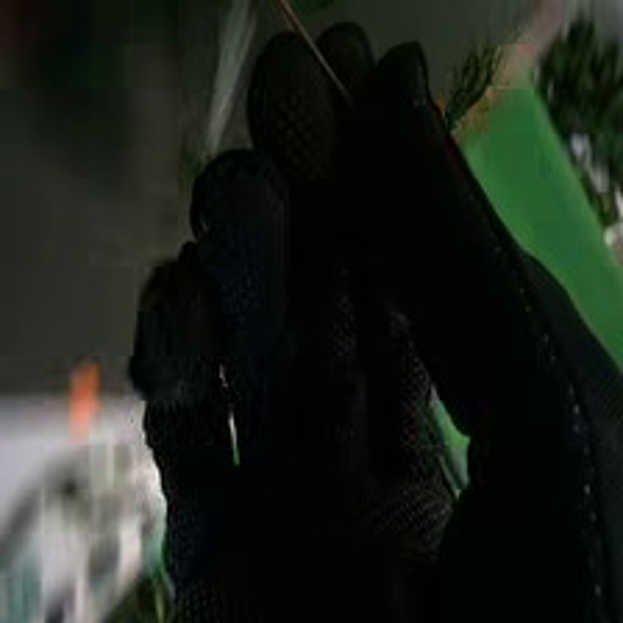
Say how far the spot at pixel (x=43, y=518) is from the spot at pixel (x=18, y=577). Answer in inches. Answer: ~1.9 in
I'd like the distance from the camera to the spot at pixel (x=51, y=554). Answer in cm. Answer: ~23.7 cm
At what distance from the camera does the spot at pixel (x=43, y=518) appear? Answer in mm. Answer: ~204 mm
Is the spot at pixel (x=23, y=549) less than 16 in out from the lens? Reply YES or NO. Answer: YES
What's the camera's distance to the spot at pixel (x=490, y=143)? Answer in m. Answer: ~1.234 m
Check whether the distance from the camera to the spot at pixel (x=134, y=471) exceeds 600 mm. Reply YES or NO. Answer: NO
